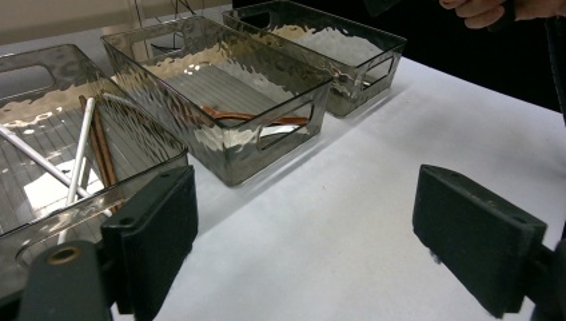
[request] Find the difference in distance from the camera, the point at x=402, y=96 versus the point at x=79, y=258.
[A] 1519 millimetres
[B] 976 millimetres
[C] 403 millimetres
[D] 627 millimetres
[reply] C
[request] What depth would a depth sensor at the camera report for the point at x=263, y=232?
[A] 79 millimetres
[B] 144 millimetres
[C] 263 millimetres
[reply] C
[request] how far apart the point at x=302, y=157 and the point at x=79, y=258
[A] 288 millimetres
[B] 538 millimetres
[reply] A
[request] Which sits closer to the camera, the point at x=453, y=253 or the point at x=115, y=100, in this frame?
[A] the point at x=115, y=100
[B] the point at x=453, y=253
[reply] B
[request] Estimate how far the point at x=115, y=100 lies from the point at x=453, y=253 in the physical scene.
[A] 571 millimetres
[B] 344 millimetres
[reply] B
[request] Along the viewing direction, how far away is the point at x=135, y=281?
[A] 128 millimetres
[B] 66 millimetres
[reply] B
